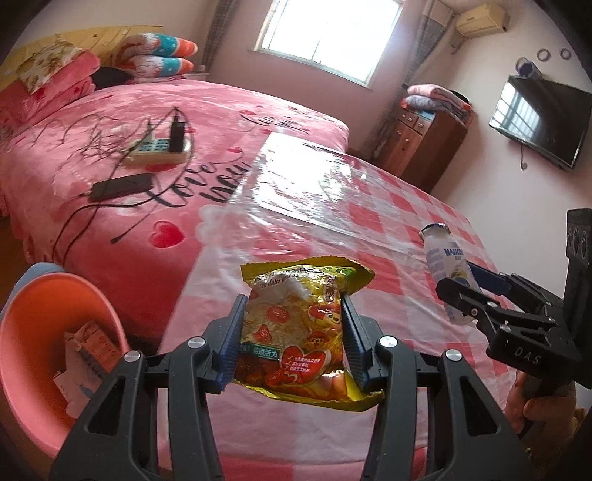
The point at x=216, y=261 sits 18.8 cm from the camera.
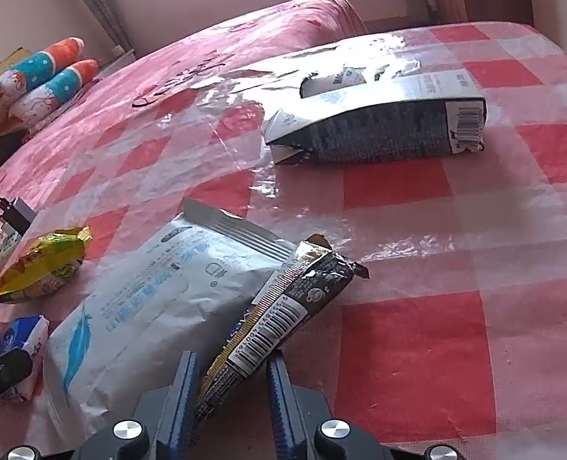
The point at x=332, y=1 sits 118.6 cm from the camera.
